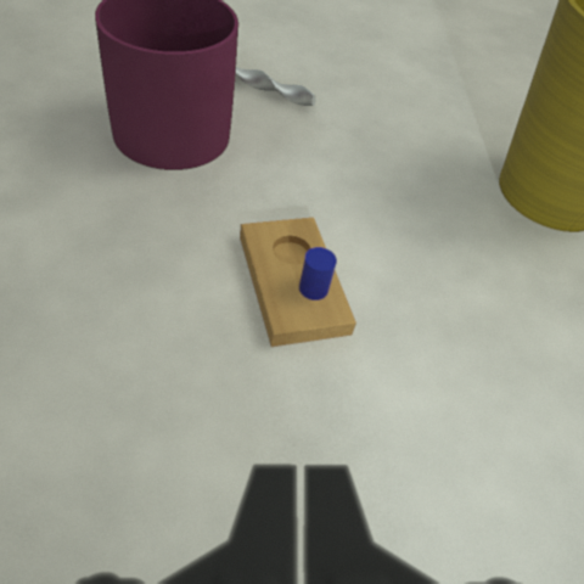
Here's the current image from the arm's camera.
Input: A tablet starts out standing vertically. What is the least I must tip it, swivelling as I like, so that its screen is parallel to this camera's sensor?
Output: 50 deg
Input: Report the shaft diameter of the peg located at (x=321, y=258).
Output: 1.4 cm
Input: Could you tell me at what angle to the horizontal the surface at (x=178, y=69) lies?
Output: 90 deg
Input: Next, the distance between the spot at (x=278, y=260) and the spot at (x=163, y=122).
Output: 9.4 cm
